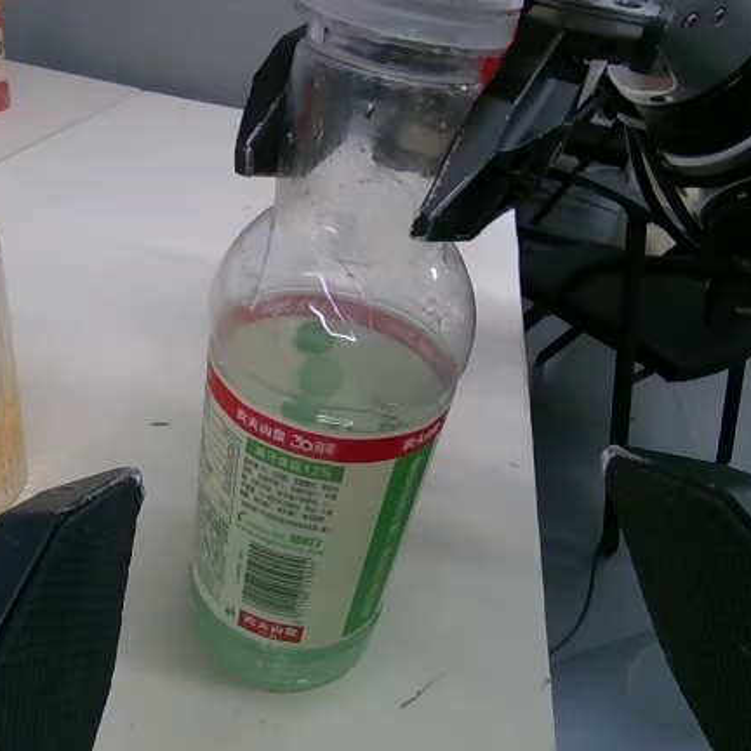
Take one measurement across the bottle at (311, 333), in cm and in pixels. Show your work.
Real size ≈ 6.0 cm
Edges: (211, 320), (467, 355)
Apparent size = √((467 - 211)² + (355 - 320)²) = 258 px
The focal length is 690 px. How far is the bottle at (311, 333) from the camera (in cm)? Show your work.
Distance from the camera = focal length · real size / apparent size = 690 · 6.0 / 258 = 16.0 cm
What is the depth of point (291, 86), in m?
0.139
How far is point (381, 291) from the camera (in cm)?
14.6
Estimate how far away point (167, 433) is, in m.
0.289
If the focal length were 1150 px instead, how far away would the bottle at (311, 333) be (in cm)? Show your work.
Distance from the camera = focal length · real size / apparent size = 1150 · 6.0 / 258 = 26.7 cm
